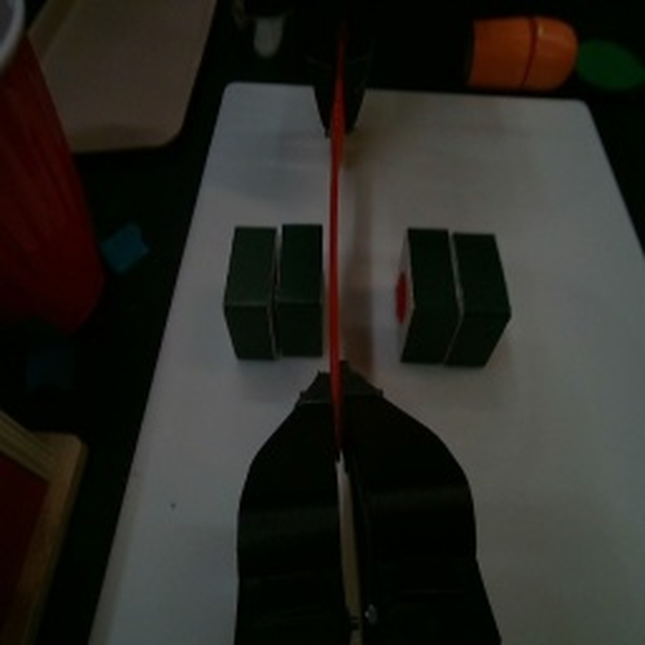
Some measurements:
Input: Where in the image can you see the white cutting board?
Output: column 540, row 457
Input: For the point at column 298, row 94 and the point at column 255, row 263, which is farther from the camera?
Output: The point at column 298, row 94 is the farther one.
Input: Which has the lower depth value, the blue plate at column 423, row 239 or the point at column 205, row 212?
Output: The camera can't see the blue plate from here.
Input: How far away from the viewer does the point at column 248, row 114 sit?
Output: Looks like 26.4 centimetres.
